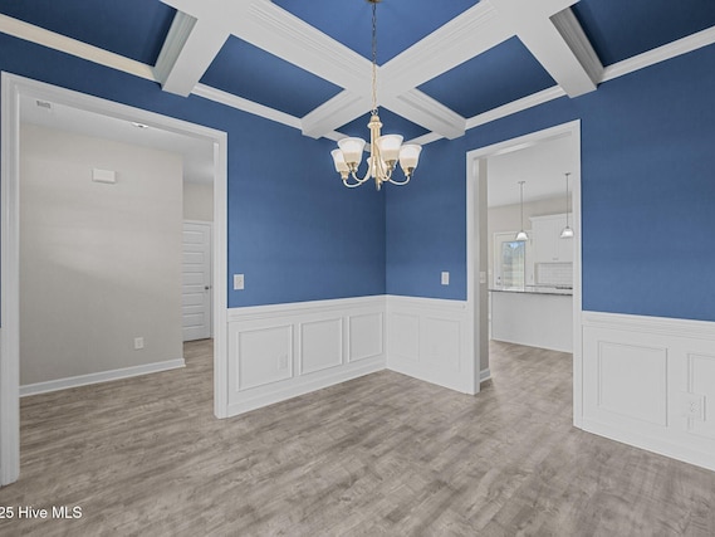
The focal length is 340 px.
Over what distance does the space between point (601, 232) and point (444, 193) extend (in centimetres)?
163

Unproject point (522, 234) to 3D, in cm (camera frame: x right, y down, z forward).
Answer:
(386, -80, 781)

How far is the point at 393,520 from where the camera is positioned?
1811 millimetres

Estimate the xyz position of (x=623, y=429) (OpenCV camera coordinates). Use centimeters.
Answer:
(205, 123, 254)

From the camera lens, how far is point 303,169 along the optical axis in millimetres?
3701

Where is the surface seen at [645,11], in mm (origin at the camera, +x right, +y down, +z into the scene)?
(1757, -1562, 2007)

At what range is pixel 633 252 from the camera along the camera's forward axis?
250cm

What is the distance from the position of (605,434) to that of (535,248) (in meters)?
6.42

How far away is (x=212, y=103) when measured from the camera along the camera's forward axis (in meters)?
3.07

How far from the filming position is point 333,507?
6.32 feet

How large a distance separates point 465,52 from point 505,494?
111 inches

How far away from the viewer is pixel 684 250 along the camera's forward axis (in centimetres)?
229

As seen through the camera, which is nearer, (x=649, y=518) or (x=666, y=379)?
(x=649, y=518)

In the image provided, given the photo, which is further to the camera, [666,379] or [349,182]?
[349,182]

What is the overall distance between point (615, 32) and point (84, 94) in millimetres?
3637

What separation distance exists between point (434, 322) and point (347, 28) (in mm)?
2940

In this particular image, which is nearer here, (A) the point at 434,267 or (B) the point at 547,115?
(B) the point at 547,115

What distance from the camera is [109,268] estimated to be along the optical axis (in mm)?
4281

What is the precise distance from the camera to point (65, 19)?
7.19 feet

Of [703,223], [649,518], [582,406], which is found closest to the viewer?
[649,518]

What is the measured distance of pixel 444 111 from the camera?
329 cm

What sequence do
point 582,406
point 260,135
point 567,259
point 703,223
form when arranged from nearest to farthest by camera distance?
point 703,223 → point 582,406 → point 260,135 → point 567,259

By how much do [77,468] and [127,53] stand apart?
292 centimetres
